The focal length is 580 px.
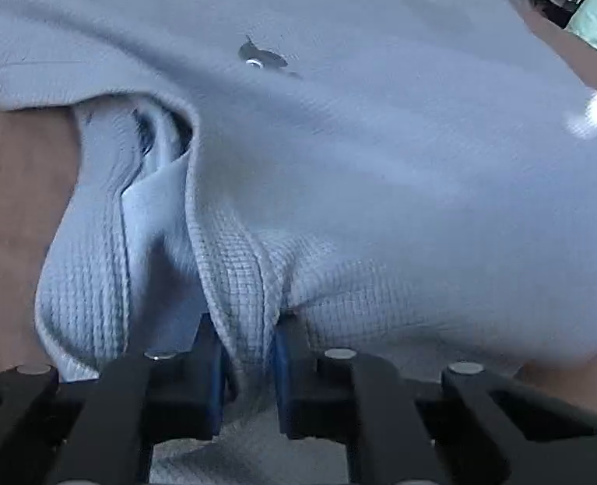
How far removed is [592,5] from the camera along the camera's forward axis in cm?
104.3

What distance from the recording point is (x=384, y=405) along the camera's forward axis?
3.45 inches

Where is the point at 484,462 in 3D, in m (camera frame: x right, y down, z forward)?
(0.027, 0.031, 0.077)

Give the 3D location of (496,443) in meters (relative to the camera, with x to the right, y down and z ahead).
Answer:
(0.028, 0.028, 0.076)

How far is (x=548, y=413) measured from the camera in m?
0.085

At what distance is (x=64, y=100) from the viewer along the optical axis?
0.767ft

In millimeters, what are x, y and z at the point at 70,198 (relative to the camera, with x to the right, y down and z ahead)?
(-89, -17, 220)

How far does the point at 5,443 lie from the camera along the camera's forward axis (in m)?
0.069

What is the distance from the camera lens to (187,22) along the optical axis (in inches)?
12.58

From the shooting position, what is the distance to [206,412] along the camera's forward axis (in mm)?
97

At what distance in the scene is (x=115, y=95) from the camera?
235 millimetres

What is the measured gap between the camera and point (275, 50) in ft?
1.095
